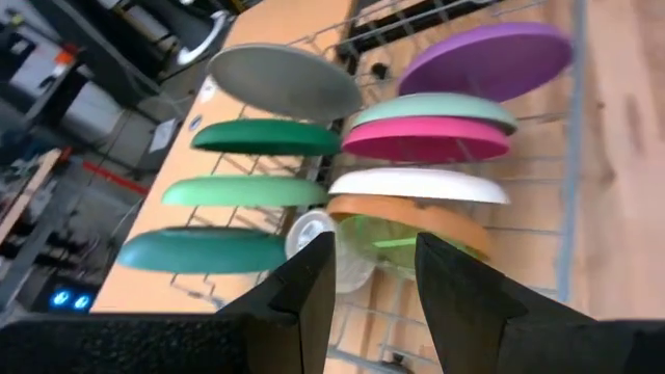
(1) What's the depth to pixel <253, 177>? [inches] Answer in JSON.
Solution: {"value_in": 17.6}
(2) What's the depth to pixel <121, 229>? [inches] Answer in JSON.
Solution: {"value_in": 118.2}
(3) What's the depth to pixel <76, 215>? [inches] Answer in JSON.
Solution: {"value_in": 121.9}
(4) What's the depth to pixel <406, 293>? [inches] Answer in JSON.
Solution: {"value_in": 18.9}
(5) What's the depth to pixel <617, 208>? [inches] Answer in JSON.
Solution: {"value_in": 15.1}
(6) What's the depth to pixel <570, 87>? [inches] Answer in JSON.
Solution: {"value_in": 18.9}
